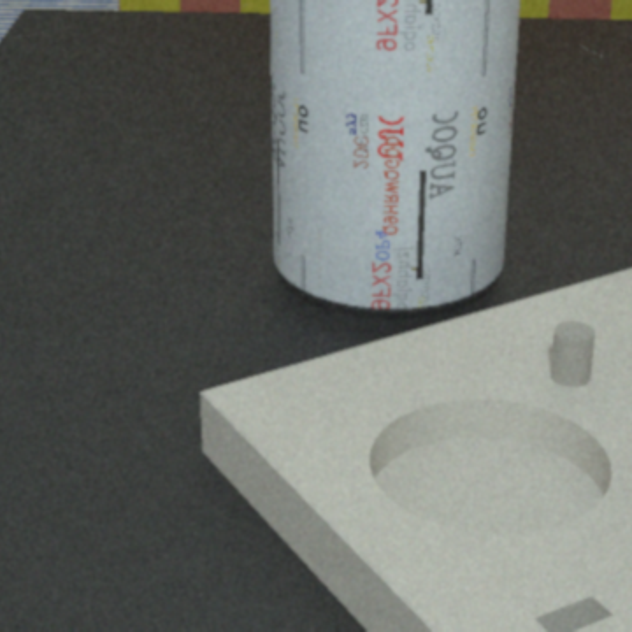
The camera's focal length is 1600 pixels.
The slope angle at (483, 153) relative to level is 90 deg.
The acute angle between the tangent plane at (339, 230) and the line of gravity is 0 deg.
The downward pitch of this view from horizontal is 29 deg.
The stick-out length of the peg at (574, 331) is 1.0 cm.
